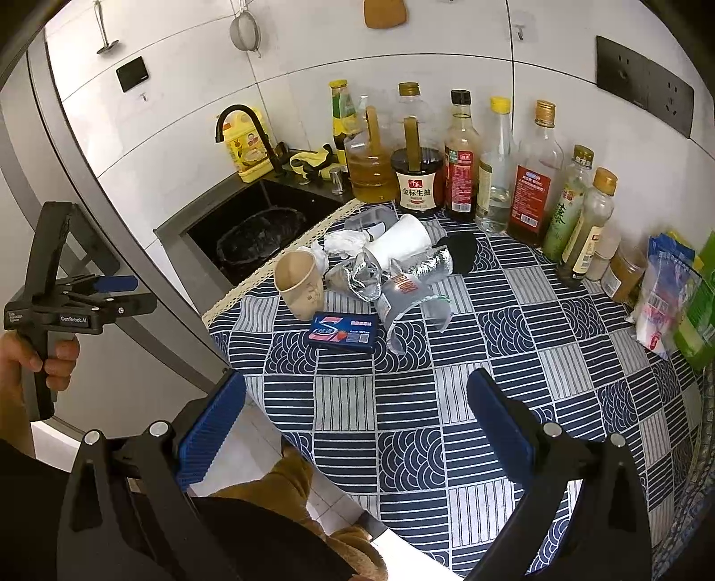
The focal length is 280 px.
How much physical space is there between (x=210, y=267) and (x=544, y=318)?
635 mm

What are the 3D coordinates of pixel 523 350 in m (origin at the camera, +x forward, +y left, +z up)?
(0.304, -0.221, -0.069)

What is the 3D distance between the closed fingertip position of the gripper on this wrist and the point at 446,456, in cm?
20.6

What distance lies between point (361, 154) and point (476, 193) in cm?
23.3

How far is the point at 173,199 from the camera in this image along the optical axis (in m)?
0.695

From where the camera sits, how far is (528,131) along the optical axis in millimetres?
314

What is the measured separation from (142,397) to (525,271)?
4.534ft

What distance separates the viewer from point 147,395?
0.902 meters

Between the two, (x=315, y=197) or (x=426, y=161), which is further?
(x=315, y=197)

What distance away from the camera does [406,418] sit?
28.6 centimetres

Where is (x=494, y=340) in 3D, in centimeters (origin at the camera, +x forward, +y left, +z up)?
(32.2, -18.4, -5.7)

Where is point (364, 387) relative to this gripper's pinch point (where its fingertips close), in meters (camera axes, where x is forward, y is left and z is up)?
(0.189, -0.013, -0.072)

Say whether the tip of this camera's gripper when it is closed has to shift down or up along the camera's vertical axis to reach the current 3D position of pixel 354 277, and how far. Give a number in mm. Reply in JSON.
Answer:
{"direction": "up", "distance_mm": 59}

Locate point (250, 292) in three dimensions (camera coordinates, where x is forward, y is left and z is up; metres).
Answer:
(0.460, 0.179, 0.009)

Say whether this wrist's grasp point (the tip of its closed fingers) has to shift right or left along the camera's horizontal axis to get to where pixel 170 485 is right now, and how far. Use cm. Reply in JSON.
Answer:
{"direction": "left", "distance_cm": 4.8}

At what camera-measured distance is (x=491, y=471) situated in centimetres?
22.4

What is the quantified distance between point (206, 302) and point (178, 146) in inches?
21.69

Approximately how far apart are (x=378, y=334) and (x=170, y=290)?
0.852m

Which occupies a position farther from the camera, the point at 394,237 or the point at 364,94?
the point at 364,94

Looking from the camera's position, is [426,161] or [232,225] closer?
[426,161]

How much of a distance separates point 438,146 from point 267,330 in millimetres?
438

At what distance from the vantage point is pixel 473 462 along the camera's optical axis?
0.237 m

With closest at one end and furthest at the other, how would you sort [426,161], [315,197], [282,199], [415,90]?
[415,90], [426,161], [315,197], [282,199]

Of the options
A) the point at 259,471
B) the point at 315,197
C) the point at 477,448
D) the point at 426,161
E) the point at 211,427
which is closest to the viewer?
the point at 211,427

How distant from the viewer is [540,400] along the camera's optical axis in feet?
0.844

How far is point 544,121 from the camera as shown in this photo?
0.258 meters

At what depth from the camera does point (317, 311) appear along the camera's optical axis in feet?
1.252
